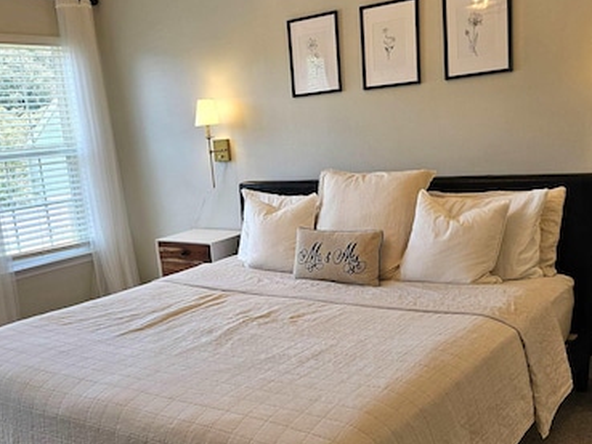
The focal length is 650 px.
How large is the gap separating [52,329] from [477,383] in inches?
65.2

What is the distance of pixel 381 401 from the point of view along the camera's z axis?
1746mm

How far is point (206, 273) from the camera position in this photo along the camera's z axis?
3473 millimetres

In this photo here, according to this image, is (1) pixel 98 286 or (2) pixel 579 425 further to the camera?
(1) pixel 98 286

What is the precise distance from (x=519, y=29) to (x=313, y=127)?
1241 mm

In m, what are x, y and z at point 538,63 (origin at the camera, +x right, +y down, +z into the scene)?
(1.15, -0.75, 3.29)

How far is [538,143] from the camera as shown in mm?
3332

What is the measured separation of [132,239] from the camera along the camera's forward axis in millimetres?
5052

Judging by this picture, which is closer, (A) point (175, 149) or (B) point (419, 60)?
(B) point (419, 60)

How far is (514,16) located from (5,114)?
3177 millimetres

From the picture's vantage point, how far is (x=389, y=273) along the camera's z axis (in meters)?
3.14

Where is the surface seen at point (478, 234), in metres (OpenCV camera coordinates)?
(0.79, 0.06, 2.90)

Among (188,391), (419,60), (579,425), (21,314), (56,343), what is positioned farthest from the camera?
(21,314)

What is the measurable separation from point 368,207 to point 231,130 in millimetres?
1466

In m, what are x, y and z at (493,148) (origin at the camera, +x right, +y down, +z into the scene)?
(1.00, -0.37, 3.45)

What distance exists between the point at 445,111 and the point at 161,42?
2095 mm

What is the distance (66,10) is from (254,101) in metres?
1.57

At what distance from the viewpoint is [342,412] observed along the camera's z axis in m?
1.68

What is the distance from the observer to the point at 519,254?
2.96 metres

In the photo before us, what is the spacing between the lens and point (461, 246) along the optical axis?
2.91 meters

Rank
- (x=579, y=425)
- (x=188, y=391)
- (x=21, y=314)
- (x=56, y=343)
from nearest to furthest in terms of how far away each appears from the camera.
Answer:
(x=188, y=391) → (x=56, y=343) → (x=579, y=425) → (x=21, y=314)

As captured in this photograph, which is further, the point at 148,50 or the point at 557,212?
the point at 148,50

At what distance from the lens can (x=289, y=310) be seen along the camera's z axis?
271cm
